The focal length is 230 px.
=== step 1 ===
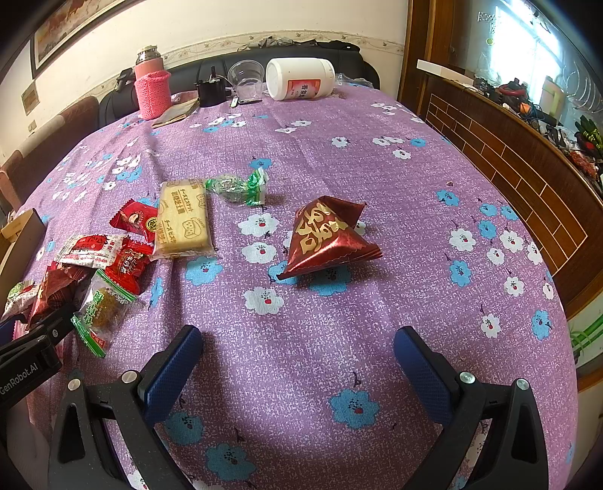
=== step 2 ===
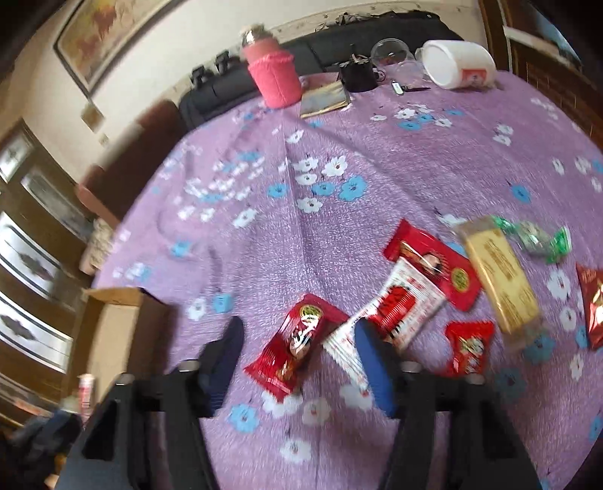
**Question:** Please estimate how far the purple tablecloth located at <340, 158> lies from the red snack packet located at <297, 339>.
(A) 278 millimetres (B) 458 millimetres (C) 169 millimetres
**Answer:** C

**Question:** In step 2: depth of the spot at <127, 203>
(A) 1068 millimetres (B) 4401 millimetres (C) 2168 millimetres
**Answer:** A

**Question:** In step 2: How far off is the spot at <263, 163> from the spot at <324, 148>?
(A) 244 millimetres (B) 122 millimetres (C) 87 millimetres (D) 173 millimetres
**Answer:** C

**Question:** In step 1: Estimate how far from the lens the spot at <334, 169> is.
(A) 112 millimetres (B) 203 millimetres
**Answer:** B

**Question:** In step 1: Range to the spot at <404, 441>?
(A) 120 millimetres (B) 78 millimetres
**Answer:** B

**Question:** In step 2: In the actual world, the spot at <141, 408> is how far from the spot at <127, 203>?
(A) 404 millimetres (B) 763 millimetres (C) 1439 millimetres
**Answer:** C

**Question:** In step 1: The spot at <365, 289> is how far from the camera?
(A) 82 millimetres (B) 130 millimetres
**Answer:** B

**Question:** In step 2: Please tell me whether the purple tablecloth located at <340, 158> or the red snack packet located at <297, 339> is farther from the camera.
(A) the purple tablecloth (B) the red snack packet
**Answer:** A

